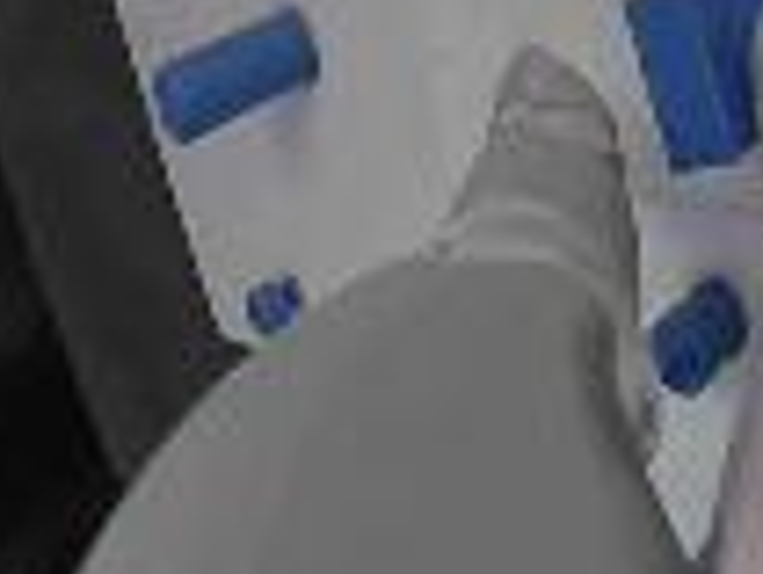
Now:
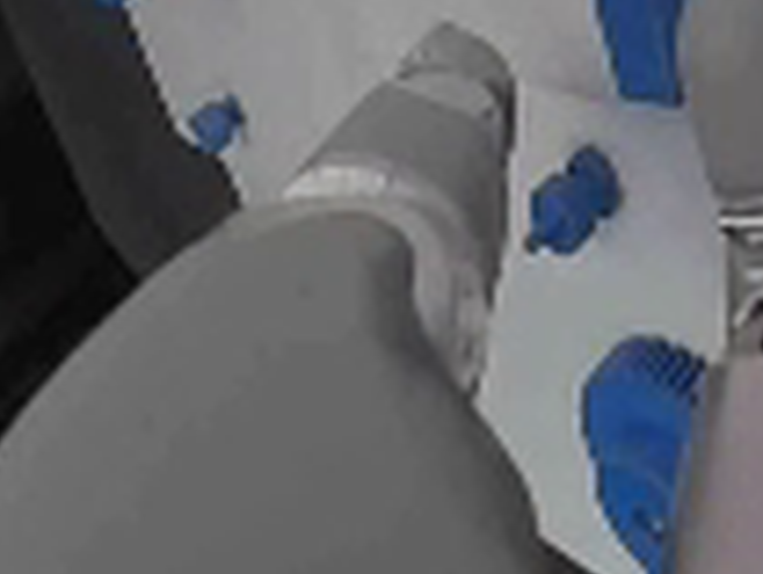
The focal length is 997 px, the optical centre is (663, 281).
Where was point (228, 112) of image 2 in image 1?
[285, 293]
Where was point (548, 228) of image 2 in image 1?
[675, 361]
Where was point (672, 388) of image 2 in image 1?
out of view
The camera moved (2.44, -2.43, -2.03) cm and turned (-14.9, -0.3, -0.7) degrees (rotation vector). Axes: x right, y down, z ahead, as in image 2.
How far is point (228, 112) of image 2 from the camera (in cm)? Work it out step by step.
In image 1: (285, 293)
Lens distortion: too large to triangulate
Estimated depth ~ 26.3 cm
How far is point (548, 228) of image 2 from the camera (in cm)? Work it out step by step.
In image 1: (675, 361)
Lens distortion: too large to triangulate
Estimated depth ~ 18.6 cm
